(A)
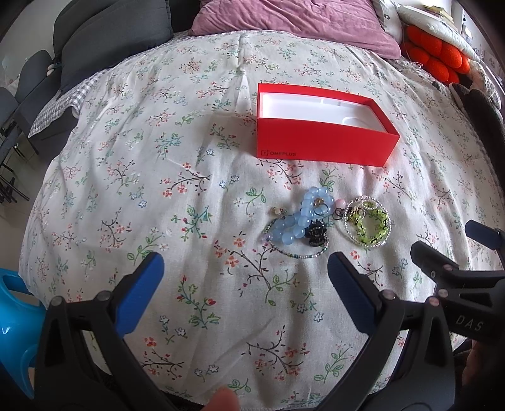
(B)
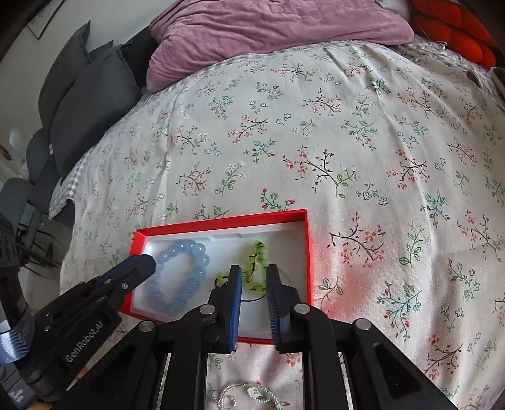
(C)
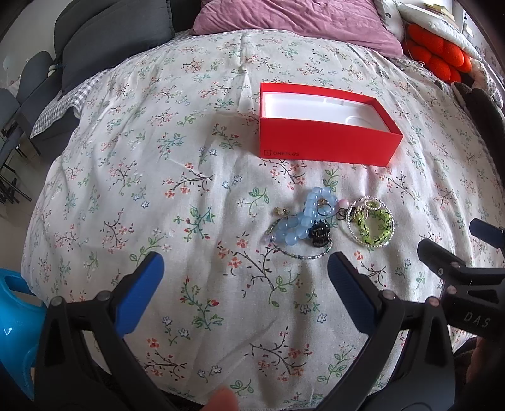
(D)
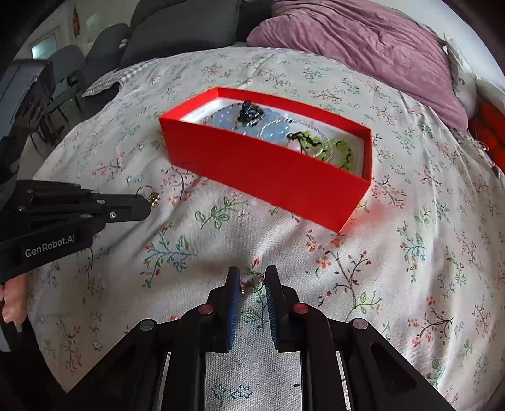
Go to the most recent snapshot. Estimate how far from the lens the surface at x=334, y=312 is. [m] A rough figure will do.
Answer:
Roughly 0.11 m.
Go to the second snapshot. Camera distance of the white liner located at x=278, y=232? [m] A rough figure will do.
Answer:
Roughly 0.15 m.
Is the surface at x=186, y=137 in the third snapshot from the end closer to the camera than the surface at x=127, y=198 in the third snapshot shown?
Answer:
No.
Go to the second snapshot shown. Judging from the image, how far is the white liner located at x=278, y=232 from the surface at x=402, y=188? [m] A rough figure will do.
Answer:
Roughly 0.14 m.
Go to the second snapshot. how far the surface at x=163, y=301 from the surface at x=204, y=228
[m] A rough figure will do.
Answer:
Roughly 0.08 m.
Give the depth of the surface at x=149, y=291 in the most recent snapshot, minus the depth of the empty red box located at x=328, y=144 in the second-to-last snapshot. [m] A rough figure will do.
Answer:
-0.08 m.
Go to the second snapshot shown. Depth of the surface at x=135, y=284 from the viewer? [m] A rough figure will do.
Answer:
Roughly 0.12 m.
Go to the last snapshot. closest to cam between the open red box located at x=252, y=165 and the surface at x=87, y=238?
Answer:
The surface at x=87, y=238.
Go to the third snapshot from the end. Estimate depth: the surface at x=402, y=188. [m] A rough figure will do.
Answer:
Roughly 0.16 m.
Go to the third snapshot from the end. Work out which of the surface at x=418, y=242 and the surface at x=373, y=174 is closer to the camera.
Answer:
The surface at x=418, y=242.
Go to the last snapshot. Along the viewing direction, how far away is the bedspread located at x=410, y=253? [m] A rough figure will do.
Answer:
Roughly 0.13 m.
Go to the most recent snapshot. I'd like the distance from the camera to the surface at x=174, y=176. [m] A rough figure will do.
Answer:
Roughly 0.18 m.
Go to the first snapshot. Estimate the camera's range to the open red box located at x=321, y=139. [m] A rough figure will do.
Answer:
Roughly 0.19 m.
